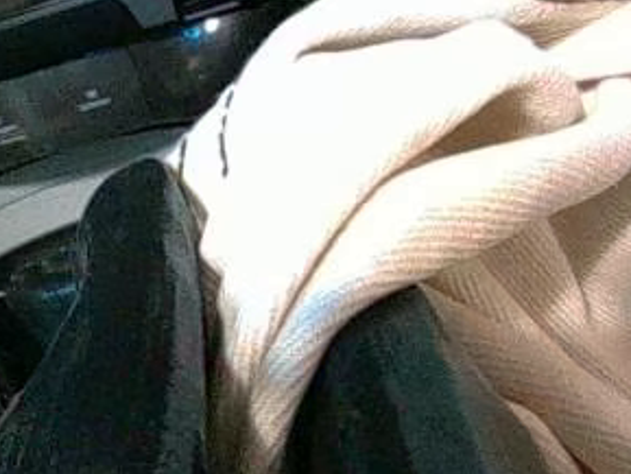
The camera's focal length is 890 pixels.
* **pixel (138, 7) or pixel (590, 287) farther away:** pixel (138, 7)
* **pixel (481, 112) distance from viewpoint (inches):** 3
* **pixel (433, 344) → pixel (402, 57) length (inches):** 1
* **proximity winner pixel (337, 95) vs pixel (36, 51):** pixel (337, 95)
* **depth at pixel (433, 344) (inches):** 3
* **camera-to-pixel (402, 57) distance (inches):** 3
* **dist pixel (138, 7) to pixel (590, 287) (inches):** 25
